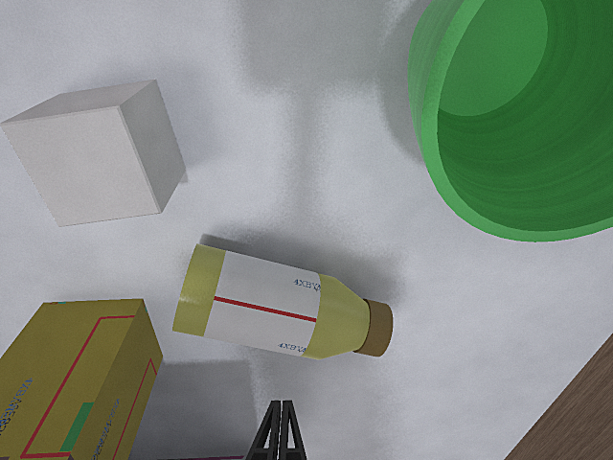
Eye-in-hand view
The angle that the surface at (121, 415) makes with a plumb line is 0 deg.
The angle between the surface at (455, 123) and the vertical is 15 deg.
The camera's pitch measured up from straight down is 33 deg.
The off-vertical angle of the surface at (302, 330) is 68 deg.
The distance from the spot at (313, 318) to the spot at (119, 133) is 0.12 m.
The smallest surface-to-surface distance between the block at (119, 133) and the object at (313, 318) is 0.03 m.
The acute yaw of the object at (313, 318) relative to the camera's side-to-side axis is 19 deg.
